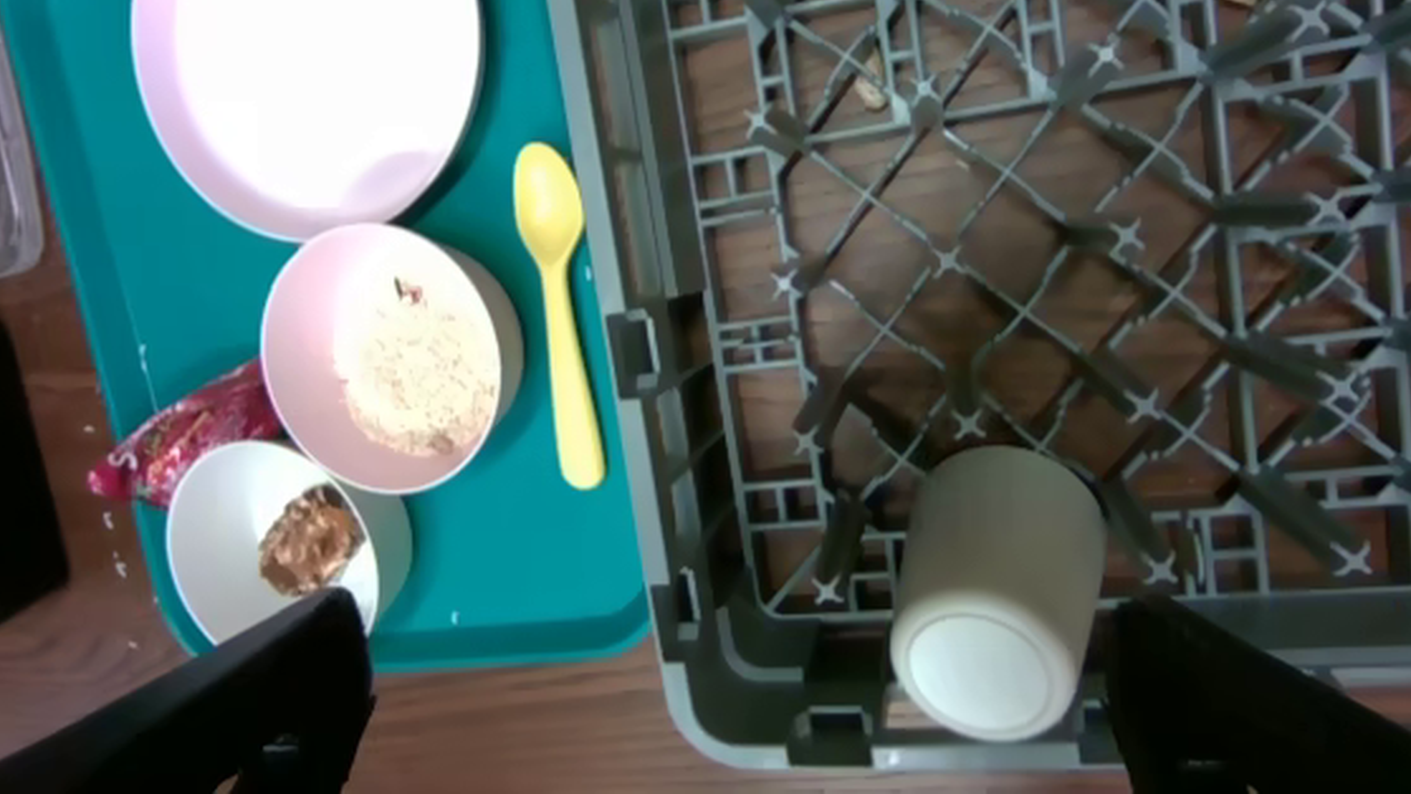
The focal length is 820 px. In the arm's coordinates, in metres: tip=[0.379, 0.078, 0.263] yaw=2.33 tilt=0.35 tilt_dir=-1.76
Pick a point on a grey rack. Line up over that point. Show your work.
Grey rack: at (898, 289)
Where the gripper would land: (867, 327)
Error right in the picture ≈ 0.013 m
Error up in the picture ≈ 0.017 m
Picture right, in the arm's axes = (cos(yaw), sin(yaw)) = (cos(2.33), sin(2.33)) = (-0.688, 0.725)
Picture up, in the arm's axes = (-sin(yaw), cos(yaw)) = (-0.725, -0.688)
Move = error right · picture right + error up · picture up = 0.013 · (-0.688, 0.725) + 0.017 · (-0.725, -0.688) = (-0.021, -0.002) m
Target = tip + move = (0.379, 0.078) + (-0.021, -0.002) = (0.358, 0.076) m
Length of the move = √((-0.021)² + (-0.002)²) = 0.021 m
Lined up to begin with (within 0.02 m)? 0.021 ≥ 0.02, so no
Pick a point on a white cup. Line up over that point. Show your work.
White cup: at (1005, 537)
Where the gripper would land: (867, 327)
Error right in the picture ≈ 0.051 m
Error up in the picture ≈ -0.057 m
Picture right, in the arm's axes = (cos(yaw), sin(yaw)) = (cos(2.33), sin(2.33)) = (-0.688, 0.725)
Picture up, in the arm's axes = (-sin(yaw), cos(yaw)) = (-0.725, -0.688)
Move = error right · picture right + error up · picture up = 0.051 · (-0.688, 0.725) + (-0.057) · (-0.725, -0.688) = (0.006, 0.076) m
Target = tip + move = (0.379, 0.078) + (0.006, 0.076) = (0.385, 0.154) m
Length of the move = √(0.006² + 0.076²) = 0.076 m
Lined up to begin with (within 0.02 m)? 0.076 ≥ 0.02, so no
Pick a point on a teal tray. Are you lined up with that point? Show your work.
Teal tray: at (522, 595)
Where the gripper would land: (867, 327)
Error right in the picture ≈ -0.169 m
Error up in the picture ≈ -0.143 m
Picture right, in the arm's axes = (cos(yaw), sin(yaw)) = (cos(2.33), sin(2.33)) = (-0.688, 0.725)
Picture up, in the arm's axes = (-sin(yaw), cos(yaw)) = (-0.725, -0.688)
Move = error right · picture right + error up · picture up = -0.169 · (-0.688, 0.725) + (-0.143) · (-0.725, -0.688) = (0.220, -0.024) m
Target = tip + move = (0.379, 0.078) + (0.220, -0.024) = (0.599, 0.054) m
Length of the move = √(0.220² + (-0.024)²) = 0.221 m
Lined up (within 0.02 m)? 0.221 ≥ 0.02, so no
